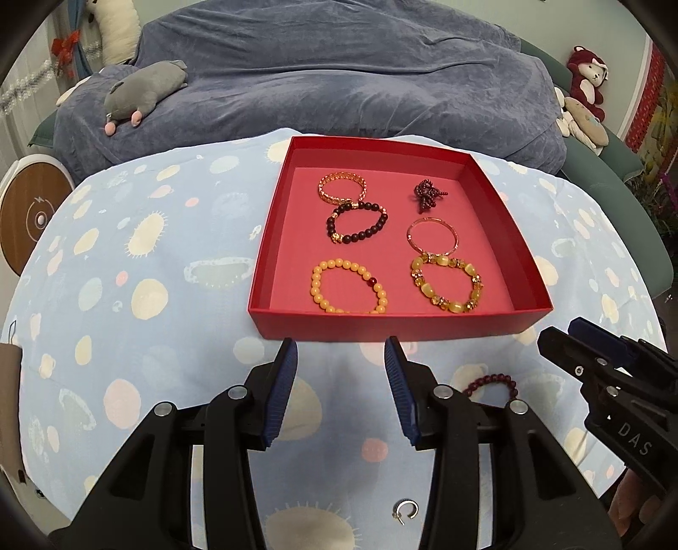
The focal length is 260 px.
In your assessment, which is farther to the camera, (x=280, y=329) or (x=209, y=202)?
(x=209, y=202)

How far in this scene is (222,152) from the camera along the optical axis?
0.354m

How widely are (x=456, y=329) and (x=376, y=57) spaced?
3.858 ft

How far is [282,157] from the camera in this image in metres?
0.341

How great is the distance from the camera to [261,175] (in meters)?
0.316

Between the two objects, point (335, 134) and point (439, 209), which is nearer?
point (439, 209)

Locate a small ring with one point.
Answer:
(406, 510)

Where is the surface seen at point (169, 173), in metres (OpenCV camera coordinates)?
(-0.268, -0.160, 0.324)

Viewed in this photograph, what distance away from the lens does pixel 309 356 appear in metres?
0.189

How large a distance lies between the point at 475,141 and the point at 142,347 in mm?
1041

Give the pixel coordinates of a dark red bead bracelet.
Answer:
(492, 380)

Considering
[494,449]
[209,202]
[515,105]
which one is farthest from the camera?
[515,105]

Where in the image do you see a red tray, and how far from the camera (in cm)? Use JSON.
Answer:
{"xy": [381, 328], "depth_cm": 17.4}

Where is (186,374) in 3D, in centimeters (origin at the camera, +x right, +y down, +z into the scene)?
(-12.1, 7.9, 17.0)

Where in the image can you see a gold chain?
(342, 188)

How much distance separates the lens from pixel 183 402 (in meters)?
0.157

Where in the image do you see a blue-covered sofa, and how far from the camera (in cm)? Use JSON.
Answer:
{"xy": [339, 76], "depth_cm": 76.4}

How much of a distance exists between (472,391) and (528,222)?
27.7 centimetres

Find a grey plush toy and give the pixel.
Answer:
(144, 90)

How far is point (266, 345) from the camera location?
0.627 feet

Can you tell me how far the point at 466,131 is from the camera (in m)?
0.740

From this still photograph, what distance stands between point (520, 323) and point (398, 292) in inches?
4.52

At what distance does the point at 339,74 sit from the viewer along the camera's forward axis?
782 mm
